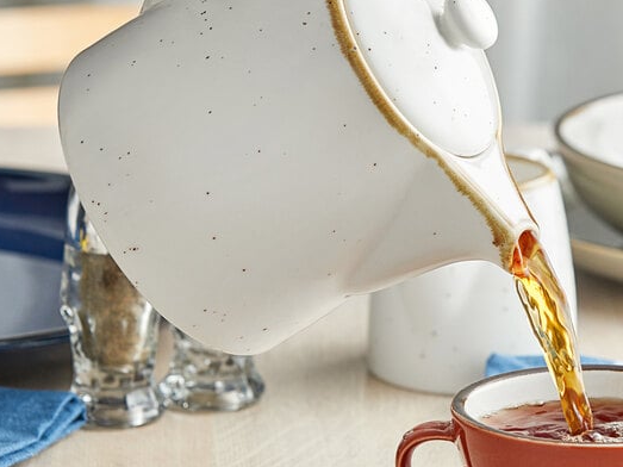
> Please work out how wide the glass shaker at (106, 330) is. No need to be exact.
4cm
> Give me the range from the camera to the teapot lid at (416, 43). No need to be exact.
67cm
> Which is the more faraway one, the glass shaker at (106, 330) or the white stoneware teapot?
the glass shaker
